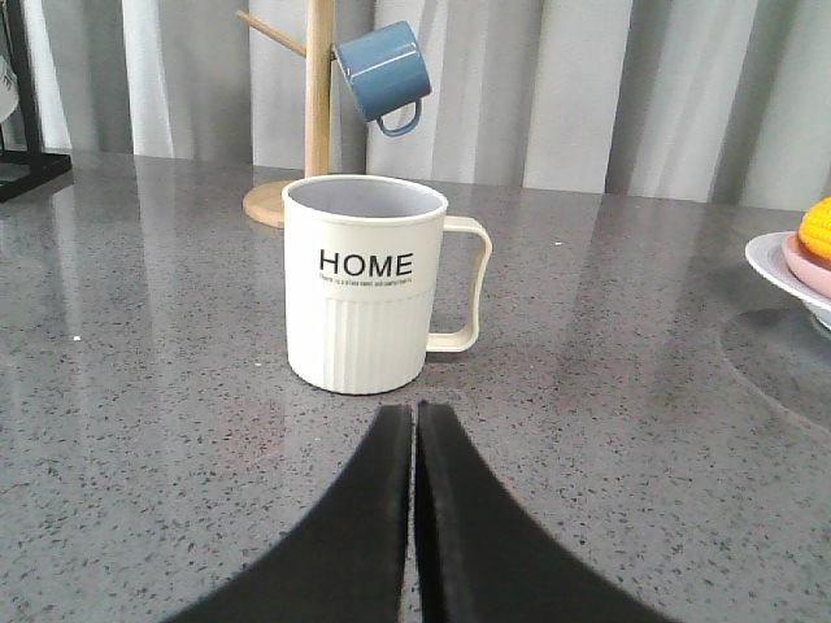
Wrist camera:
[request] Jaw opening for the cup at x=365, y=234? In cm, please.
[reply] Approximately 10 centimetres.
[request] Which one is deeper in the image, the plate at x=762, y=252 or the black rack at x=30, y=168?
[reply] The black rack is more distant.
[request] Estimate the camera's range to the cup at x=365, y=234. In cm, please.
[reply] Looks like 29 centimetres.
[request] Length of the straight line joining the black rack at x=30, y=168 and the plate at x=762, y=252? In cm, please.
[reply] 65 centimetres
